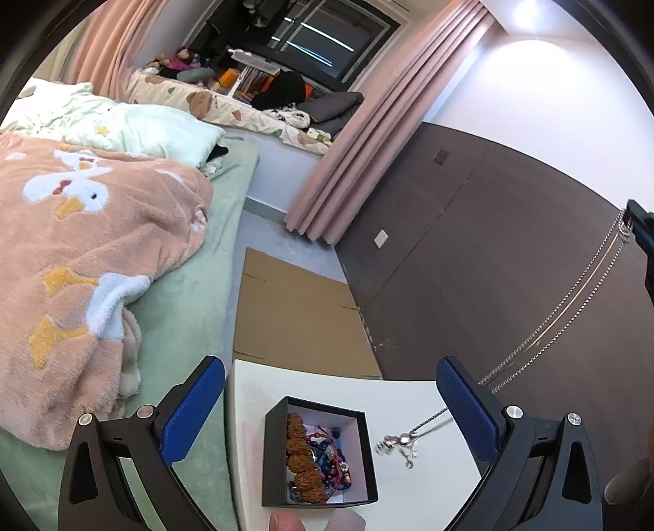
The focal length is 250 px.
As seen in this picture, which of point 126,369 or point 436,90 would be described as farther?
point 436,90

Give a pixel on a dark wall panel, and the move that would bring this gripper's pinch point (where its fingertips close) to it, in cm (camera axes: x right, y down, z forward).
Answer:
(491, 245), offset (63.9, -18.7, 70.7)

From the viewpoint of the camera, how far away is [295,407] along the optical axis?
0.812 feet

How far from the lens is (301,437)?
0.660 feet

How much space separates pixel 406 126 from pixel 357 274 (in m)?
1.034

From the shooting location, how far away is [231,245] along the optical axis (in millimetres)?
510

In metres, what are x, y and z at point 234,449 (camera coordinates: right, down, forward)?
(-0.101, 0.178, 0.215)

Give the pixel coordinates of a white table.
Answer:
(409, 498)

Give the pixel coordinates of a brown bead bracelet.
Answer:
(301, 458)

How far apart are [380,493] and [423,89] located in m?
1.886

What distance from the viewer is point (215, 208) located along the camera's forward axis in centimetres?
55.8

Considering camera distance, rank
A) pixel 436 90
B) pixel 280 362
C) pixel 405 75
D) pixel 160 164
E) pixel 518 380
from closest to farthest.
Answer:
pixel 160 164 → pixel 518 380 → pixel 280 362 → pixel 405 75 → pixel 436 90

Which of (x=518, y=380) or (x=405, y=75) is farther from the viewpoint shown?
(x=405, y=75)

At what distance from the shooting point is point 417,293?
3.649 ft

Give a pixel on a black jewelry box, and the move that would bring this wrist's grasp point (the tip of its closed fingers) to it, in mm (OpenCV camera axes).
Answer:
(270, 449), offset (-60, 136, 84)

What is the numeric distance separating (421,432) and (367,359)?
2.642ft

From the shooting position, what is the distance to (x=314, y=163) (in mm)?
1547

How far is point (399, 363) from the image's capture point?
1.069 meters

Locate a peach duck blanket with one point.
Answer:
(82,262)

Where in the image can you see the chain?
(558,306)

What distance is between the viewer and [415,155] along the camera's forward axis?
55.47 inches

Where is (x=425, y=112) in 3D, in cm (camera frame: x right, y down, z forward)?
(63.7, -113.0, 128.5)

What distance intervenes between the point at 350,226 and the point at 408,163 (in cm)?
63.3
